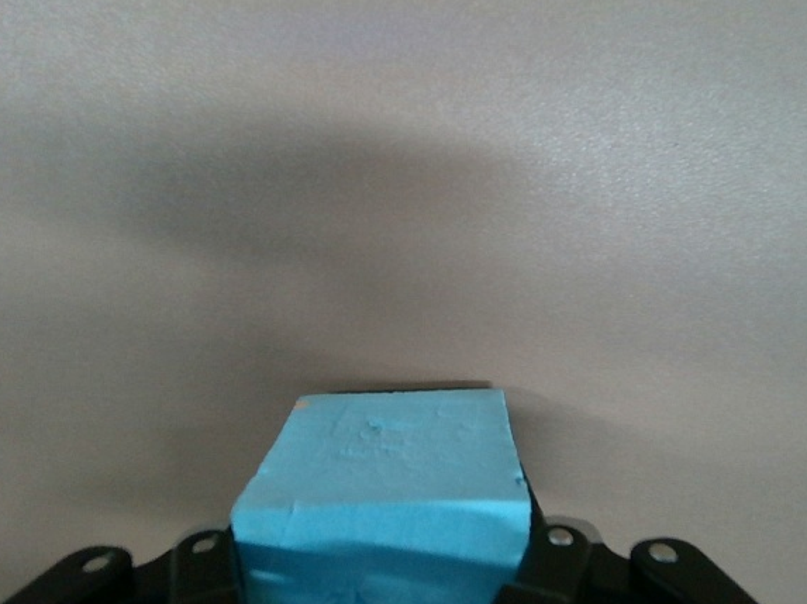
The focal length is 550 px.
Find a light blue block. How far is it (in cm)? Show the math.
Location: (385, 506)
Edge pixels: (235, 504), (530, 504)
Size in pixels = 530 - 235 = 295 px
Real size ≈ 5.9 cm
Distance = focal length × real size / size in pixels = 550 × 5.9 / 295 = 11.0 cm
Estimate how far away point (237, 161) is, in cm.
15.8
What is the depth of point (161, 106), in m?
0.155
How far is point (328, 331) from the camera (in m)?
0.168
